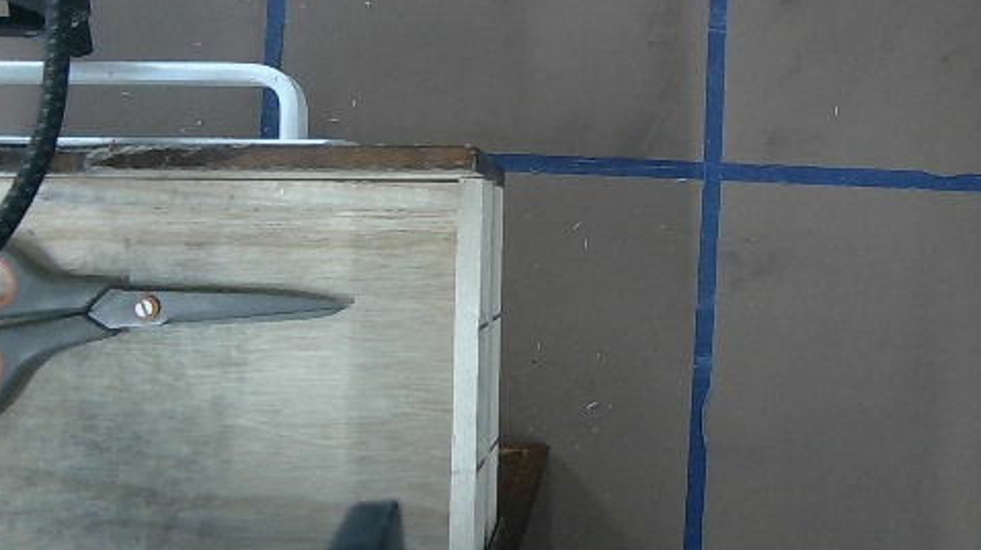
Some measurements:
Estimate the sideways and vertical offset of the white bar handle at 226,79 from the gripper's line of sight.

Left 16.7 centimeters, up 7.3 centimeters

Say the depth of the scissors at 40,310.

39.0 centimeters

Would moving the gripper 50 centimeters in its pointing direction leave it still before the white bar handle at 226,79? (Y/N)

N

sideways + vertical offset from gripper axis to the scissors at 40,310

Left 25.1 centimeters, down 2.2 centimeters

